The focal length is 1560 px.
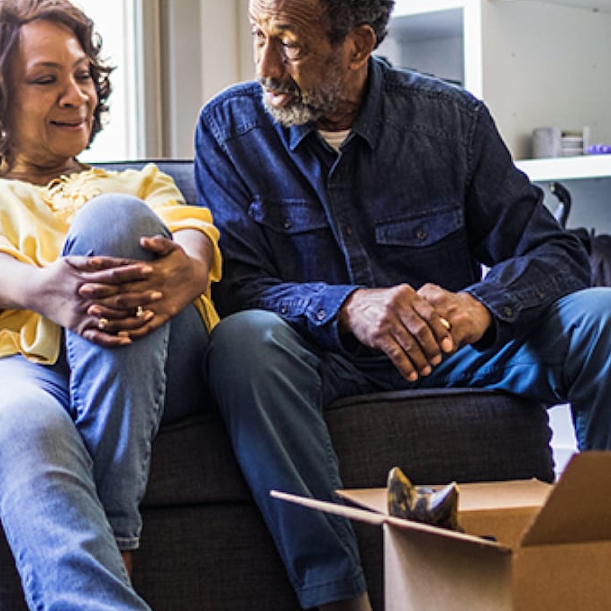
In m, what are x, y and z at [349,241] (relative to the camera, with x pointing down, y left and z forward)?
(-0.10, -0.07, 2.36)

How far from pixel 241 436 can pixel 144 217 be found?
31 centimetres

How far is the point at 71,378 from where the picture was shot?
76.4 inches

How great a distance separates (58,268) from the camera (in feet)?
6.39

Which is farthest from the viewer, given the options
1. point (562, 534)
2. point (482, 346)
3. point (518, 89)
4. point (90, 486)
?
point (518, 89)

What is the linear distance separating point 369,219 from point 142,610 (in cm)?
88

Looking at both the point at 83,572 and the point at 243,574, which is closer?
the point at 83,572

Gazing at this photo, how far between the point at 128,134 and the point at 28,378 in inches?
68.6

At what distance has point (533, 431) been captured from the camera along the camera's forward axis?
2247mm

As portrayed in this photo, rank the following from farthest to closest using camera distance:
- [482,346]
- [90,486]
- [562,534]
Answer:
1. [482,346]
2. [90,486]
3. [562,534]

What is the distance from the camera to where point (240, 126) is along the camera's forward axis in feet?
7.95

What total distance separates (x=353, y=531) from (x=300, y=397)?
8.4 inches

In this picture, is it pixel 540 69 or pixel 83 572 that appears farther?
pixel 540 69

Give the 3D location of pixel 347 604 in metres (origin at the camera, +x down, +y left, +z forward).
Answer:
(0.39, -0.05, 2.02)

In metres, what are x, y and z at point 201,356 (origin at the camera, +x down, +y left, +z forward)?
(0.07, 0.14, 2.09)

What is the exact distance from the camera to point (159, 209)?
230 cm

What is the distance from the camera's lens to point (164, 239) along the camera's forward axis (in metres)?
2.01

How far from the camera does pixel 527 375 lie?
2.25 meters

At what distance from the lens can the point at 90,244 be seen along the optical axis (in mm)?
1962

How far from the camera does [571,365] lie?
2189 mm

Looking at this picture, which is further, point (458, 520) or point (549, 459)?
point (549, 459)

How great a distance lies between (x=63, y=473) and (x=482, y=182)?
92 cm

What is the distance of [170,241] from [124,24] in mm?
1739
